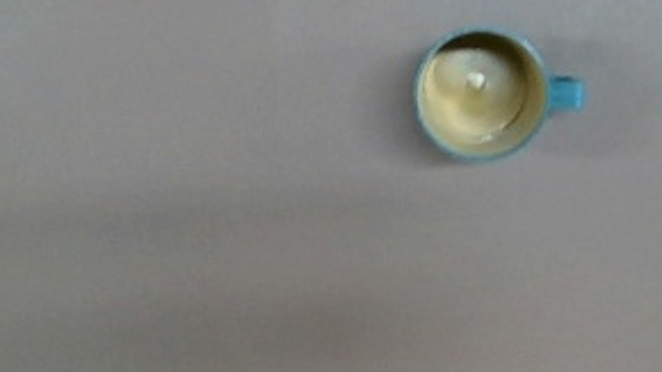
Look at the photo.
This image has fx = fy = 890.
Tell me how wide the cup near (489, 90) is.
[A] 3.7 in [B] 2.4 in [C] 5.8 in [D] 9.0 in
[A]

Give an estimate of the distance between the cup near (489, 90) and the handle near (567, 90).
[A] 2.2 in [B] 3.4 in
[A]

